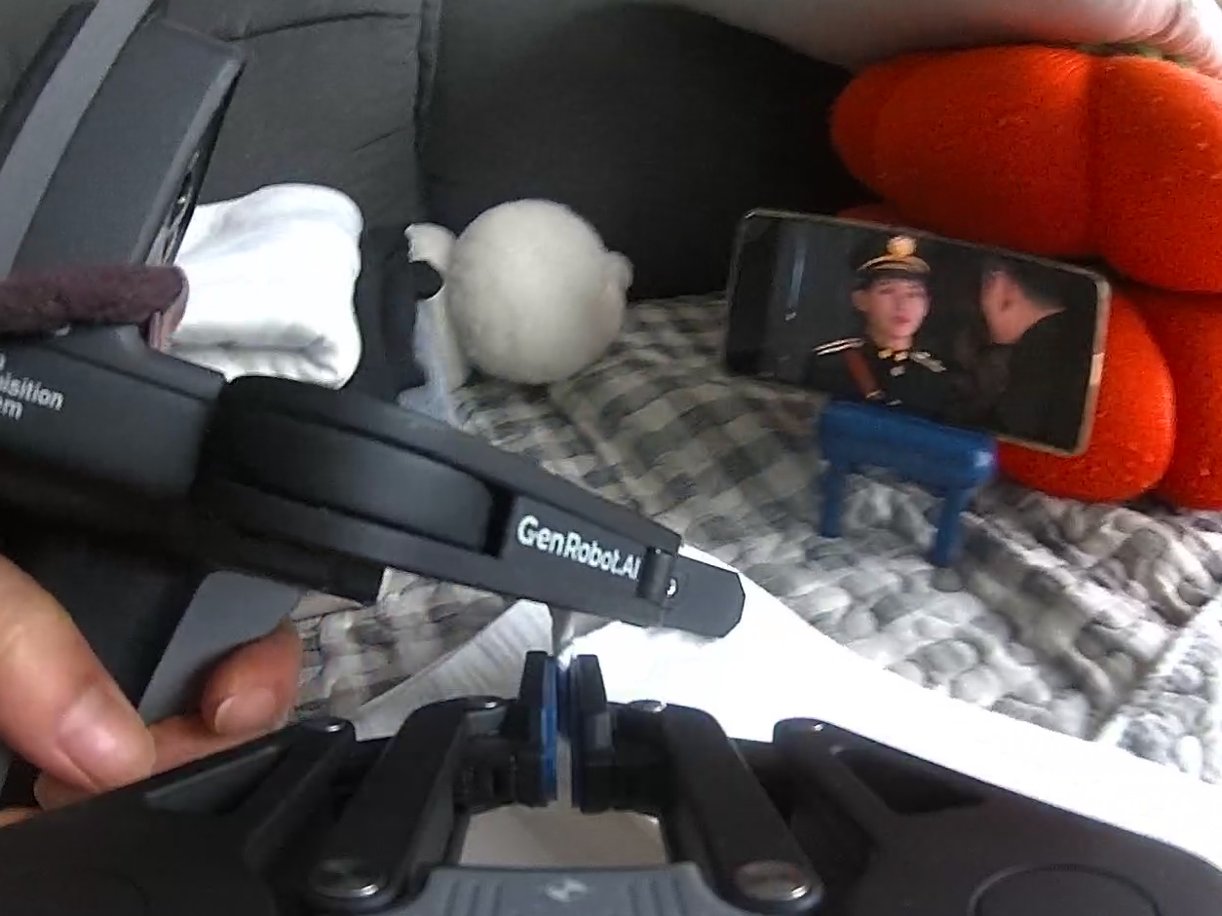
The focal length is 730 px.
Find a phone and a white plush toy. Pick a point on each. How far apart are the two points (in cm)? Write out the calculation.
Phone: at (958, 333), depth ≈ 25.4 cm
White plush toy: at (531, 294), depth ≈ 38.1 cm
Offset in the image plane ≈ 18.0 cm
Depth offset = 38.1 - 25.4 = 12.7 cm
Total distance = sqrt(offset in the image plane^2 + depth offset^2) = sqrt(18.0^2 + 12.7^2) = 22.0 cm
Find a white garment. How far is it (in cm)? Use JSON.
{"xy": [271, 263], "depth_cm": 24.8}
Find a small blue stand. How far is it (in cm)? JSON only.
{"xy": [947, 461], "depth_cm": 25.0}
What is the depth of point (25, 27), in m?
0.38
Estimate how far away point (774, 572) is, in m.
0.28
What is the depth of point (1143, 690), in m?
0.18
